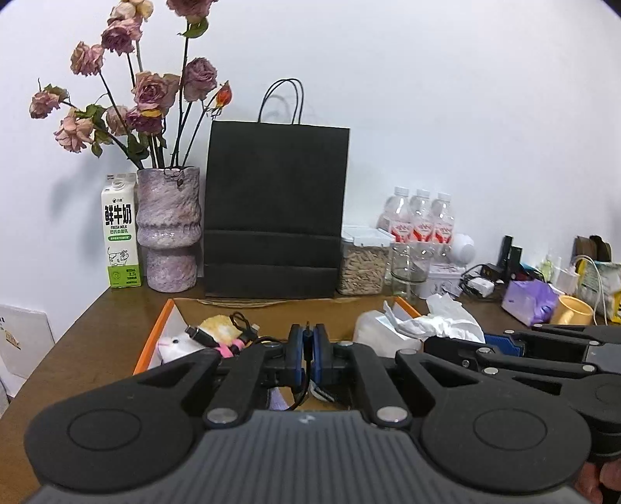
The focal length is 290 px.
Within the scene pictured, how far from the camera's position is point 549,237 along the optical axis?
782mm

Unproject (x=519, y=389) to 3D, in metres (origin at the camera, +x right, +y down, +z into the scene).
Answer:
(0.058, 0.036, 0.058)

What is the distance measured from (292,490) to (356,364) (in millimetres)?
53

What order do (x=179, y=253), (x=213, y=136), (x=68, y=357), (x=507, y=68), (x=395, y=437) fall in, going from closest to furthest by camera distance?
(x=395, y=437) < (x=68, y=357) < (x=213, y=136) < (x=179, y=253) < (x=507, y=68)

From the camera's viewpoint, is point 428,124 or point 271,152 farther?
point 428,124

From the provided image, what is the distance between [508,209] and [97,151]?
1027mm

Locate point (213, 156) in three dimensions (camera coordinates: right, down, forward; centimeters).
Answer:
(-16.9, -18.3, 47.3)

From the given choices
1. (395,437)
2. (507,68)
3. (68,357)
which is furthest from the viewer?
(507,68)

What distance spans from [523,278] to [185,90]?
3.140 ft

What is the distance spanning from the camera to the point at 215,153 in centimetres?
47.3

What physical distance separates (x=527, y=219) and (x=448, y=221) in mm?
386

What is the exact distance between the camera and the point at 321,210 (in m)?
0.524

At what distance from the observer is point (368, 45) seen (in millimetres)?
530

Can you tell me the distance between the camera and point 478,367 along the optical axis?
0.125 meters

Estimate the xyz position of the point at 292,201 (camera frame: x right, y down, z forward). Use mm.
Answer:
(-29, -104, 515)

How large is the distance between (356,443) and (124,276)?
610 millimetres

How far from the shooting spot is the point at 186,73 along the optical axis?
353 millimetres

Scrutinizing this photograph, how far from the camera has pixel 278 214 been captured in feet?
1.704

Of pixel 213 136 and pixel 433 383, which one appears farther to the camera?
pixel 213 136

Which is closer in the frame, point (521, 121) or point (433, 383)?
point (433, 383)

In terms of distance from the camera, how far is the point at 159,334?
0.283 meters

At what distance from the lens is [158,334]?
0.281m

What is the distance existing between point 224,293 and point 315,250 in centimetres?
19.3
